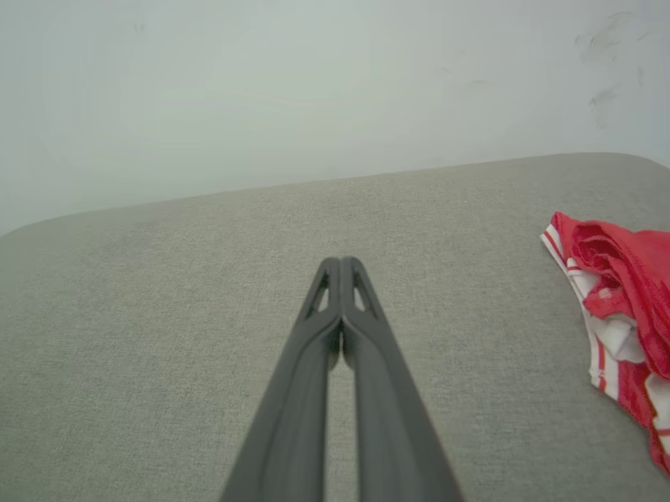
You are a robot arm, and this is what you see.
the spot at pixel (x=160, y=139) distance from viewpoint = 690 millimeters
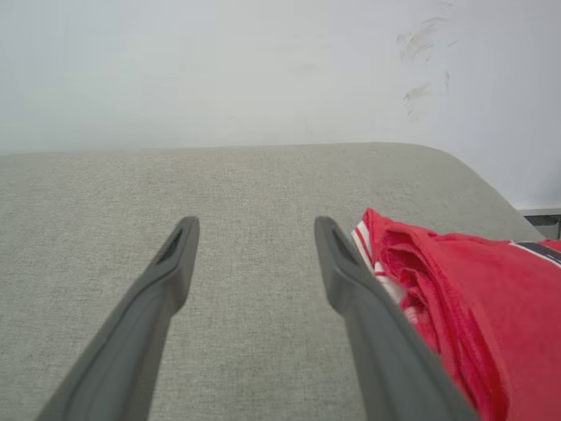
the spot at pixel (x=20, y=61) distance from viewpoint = 453 millimeters
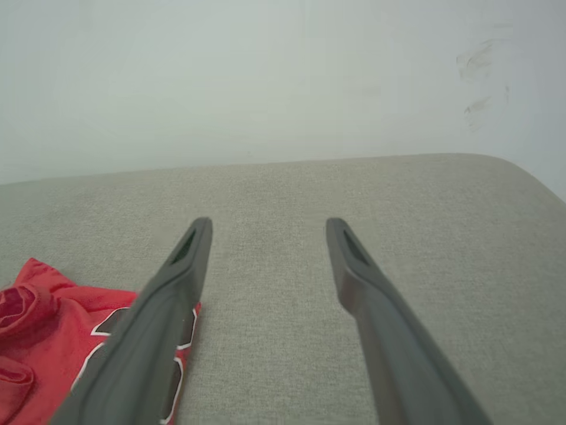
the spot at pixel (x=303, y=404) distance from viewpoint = 209 millimeters
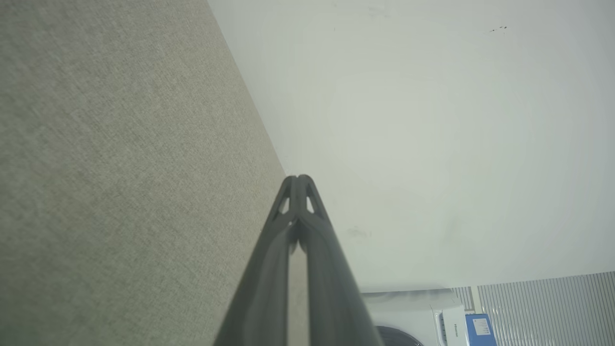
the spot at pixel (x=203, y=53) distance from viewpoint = 286 millimeters
